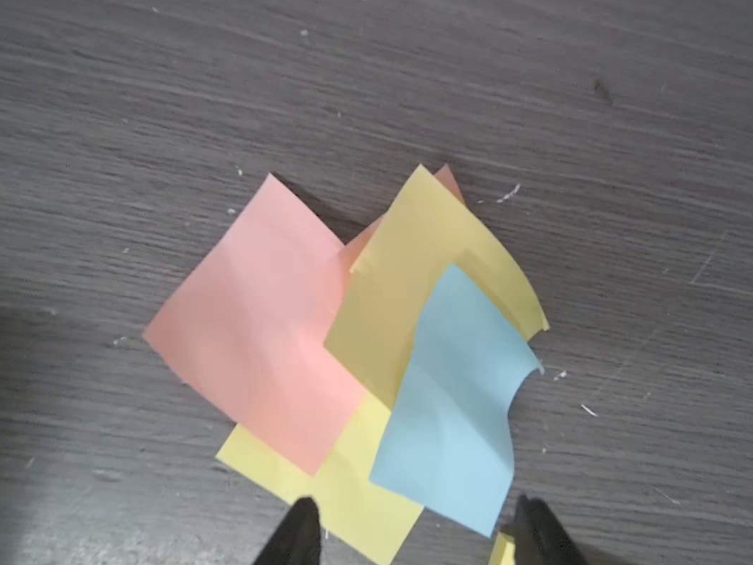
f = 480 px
If a laser pointer's dot moved from the blue page near [445, 456] to the pink page near [236, 331] on a screen displaying this picture, would it travel left or right?
=> left
Were the photo printed and hung upside down on a wall, which of the pink page near [236, 331] or the blue page near [445, 456] would be seen nearer the ceiling?
=> the blue page
If the image is turned a quarter turn clockwise, does the pink page near [236, 331] end up lower or higher than the yellow paper page near [431, 234]?
=> higher
